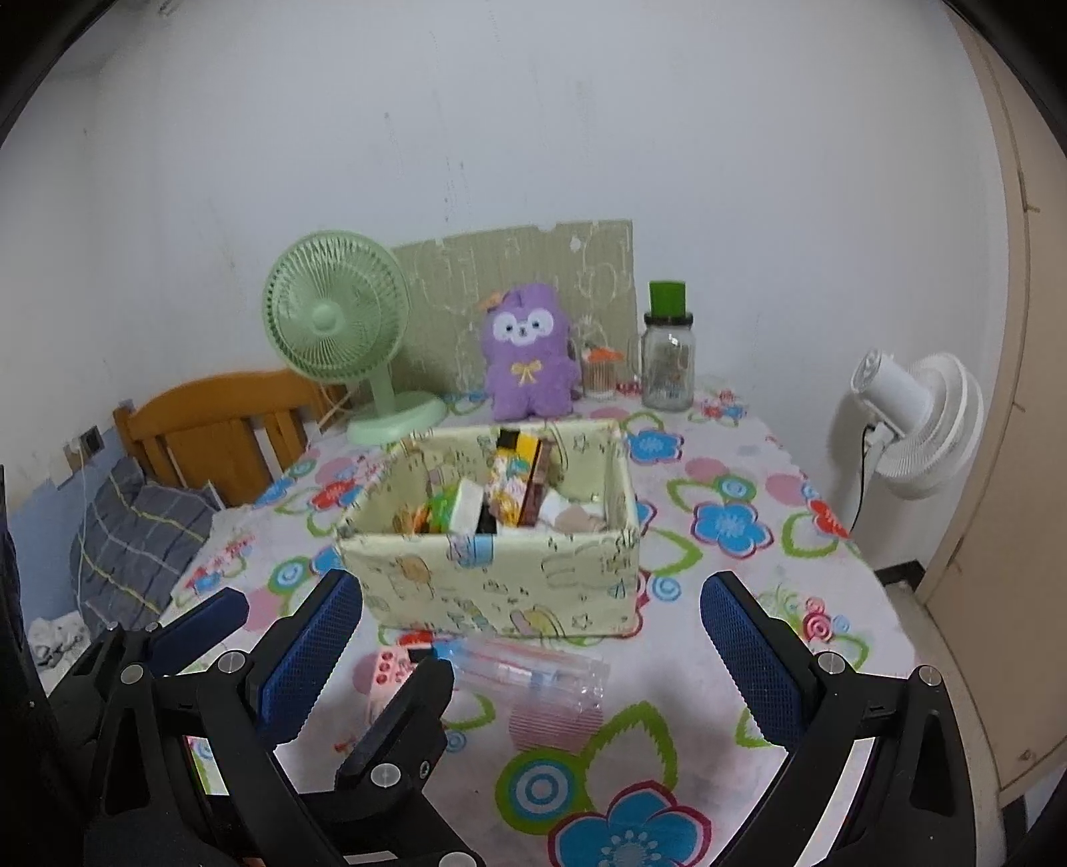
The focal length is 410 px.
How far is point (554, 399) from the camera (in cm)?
58.5
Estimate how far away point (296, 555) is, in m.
0.378
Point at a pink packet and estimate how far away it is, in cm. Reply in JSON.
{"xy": [391, 674], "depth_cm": 24.4}
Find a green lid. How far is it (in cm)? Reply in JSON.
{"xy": [668, 298], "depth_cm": 50.5}
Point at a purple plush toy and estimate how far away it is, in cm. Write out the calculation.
Pixel: (529, 353)
Edge pixels: (484, 356), (571, 348)
Size in pixels = sqrt((571 - 484)^2 + (356 - 348)^2) = 87 px
Physical size: about 13.0 cm
Distance = focal length * physical size / size in pixels = 410 * 13.0 / 87 = 61.3 cm
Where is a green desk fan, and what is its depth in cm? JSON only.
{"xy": [340, 320], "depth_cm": 46.0}
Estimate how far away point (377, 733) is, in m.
0.081
